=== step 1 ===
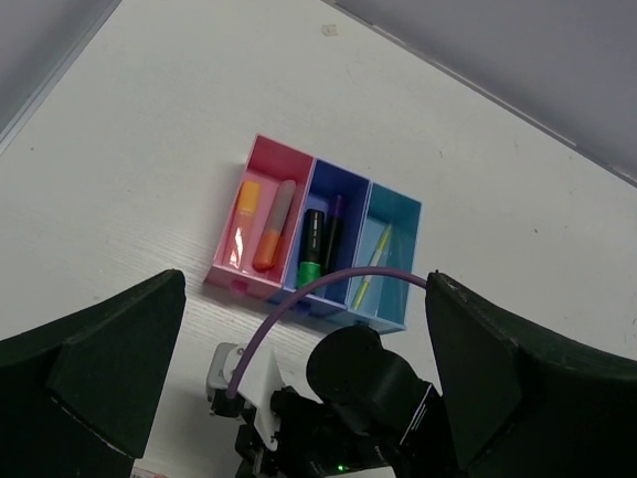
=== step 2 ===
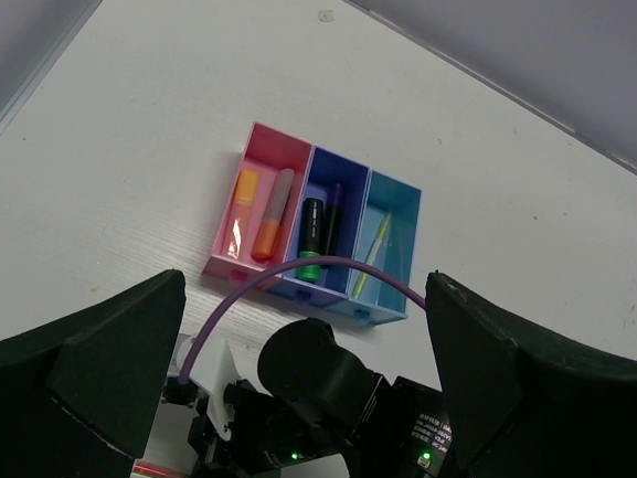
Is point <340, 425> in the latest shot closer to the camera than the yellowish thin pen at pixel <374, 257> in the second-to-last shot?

yep

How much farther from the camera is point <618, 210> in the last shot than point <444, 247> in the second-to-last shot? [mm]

166 mm

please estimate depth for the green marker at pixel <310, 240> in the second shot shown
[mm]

524 mm

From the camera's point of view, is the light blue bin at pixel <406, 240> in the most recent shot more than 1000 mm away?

nope

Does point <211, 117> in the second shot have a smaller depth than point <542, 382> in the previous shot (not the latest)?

nope

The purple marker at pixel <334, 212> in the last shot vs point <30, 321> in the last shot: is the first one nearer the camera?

nope

